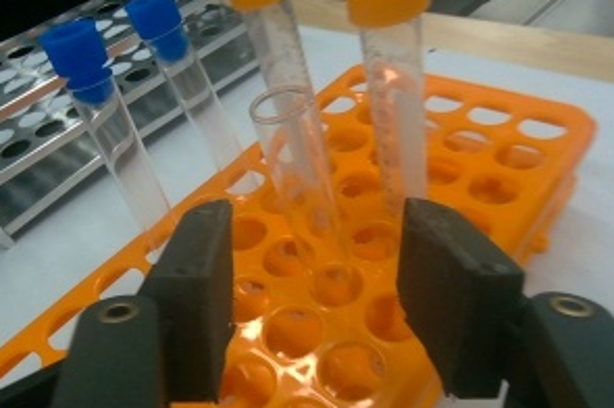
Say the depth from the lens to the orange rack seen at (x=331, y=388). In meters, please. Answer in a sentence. From the lens, the orange rack seen at (x=331, y=388) is about 0.128 m away.
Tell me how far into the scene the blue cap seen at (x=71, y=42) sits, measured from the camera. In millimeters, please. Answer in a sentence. From the lens, the blue cap seen at (x=71, y=42) is about 122 mm away.
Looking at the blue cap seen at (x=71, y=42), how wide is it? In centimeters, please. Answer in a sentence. In reality, the blue cap seen at (x=71, y=42) is 1.4 cm wide.
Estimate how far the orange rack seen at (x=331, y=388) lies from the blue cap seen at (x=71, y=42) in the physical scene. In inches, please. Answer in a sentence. Going straight from the blue cap seen at (x=71, y=42) to the orange rack seen at (x=331, y=388) covers 4.7 in.
